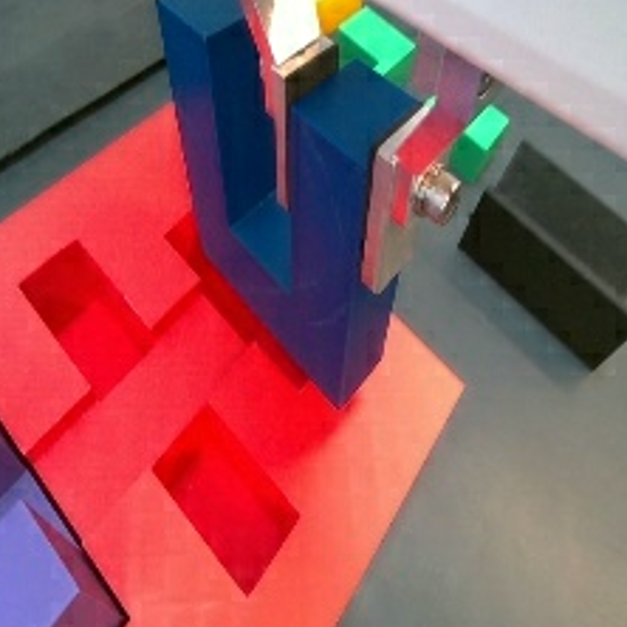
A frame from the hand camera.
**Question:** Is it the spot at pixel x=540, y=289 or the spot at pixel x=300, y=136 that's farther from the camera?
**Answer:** The spot at pixel x=540, y=289

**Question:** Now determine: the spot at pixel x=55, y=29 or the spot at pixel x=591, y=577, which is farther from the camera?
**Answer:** The spot at pixel x=55, y=29

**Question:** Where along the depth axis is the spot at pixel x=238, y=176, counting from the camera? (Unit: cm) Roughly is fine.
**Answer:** 19 cm

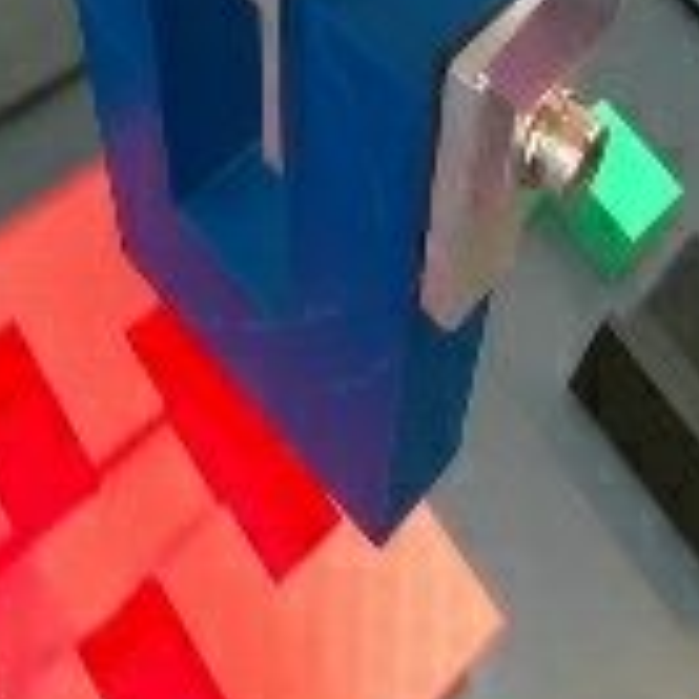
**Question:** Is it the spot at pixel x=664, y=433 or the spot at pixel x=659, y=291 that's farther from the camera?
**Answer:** The spot at pixel x=659, y=291

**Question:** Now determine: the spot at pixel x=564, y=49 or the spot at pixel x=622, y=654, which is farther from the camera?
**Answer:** The spot at pixel x=622, y=654

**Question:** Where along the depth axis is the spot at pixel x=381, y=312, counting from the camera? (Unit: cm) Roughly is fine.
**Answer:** 16 cm

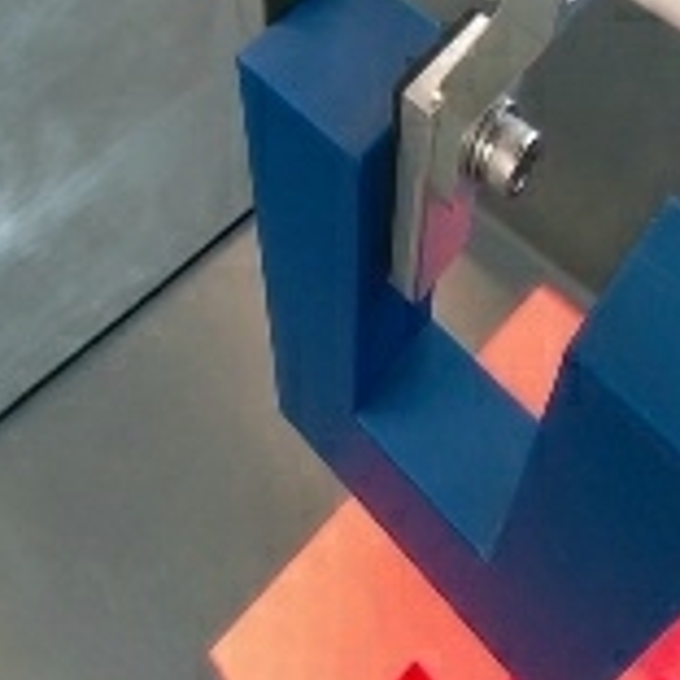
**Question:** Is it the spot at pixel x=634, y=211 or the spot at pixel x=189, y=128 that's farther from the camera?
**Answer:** The spot at pixel x=189, y=128

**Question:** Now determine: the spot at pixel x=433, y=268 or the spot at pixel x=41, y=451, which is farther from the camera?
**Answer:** The spot at pixel x=41, y=451

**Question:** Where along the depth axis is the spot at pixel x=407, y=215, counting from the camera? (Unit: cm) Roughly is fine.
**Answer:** 13 cm

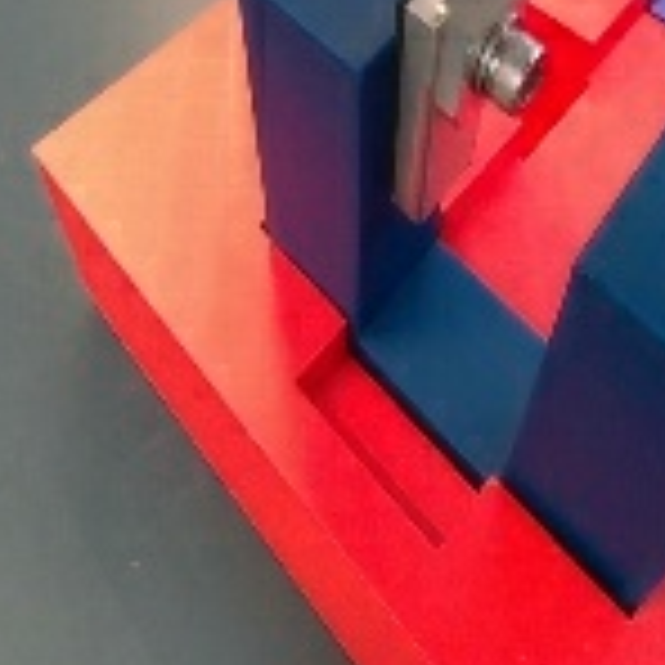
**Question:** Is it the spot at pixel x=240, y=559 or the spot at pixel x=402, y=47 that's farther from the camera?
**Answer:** The spot at pixel x=240, y=559

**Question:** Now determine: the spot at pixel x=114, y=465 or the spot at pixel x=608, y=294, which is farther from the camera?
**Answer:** The spot at pixel x=114, y=465

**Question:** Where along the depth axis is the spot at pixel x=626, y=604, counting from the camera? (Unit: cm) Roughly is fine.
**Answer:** 13 cm

